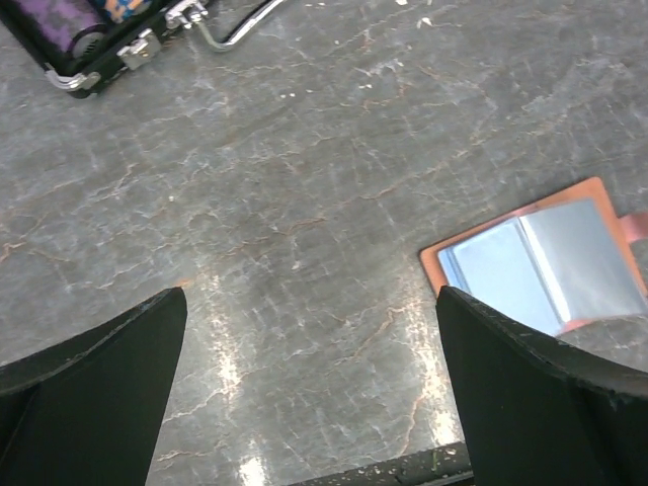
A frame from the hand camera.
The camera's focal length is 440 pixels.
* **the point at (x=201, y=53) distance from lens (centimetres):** 33.4
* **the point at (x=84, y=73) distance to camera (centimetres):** 28.9
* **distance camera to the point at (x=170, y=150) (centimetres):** 32.9
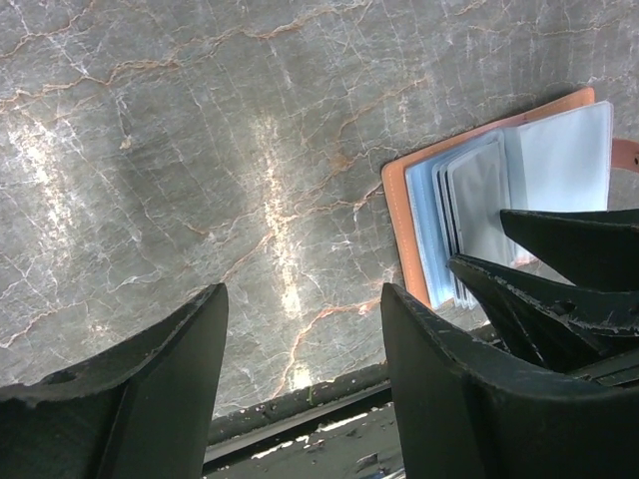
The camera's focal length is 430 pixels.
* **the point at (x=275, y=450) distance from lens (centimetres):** 27.0
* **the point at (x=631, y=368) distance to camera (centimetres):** 15.5
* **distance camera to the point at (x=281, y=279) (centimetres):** 23.9
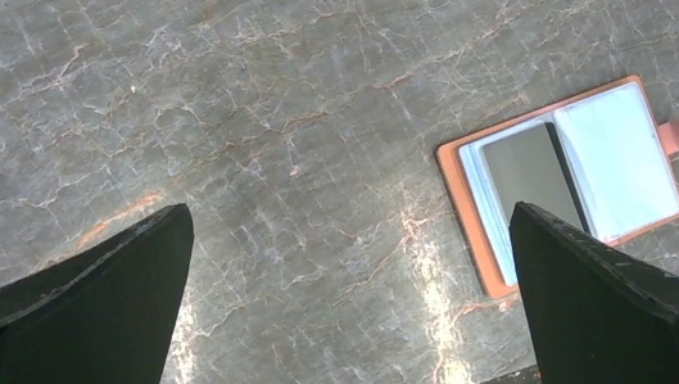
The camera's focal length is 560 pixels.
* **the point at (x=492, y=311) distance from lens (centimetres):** 36.3
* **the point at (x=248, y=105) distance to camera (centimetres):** 33.8
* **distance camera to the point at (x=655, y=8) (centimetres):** 38.3
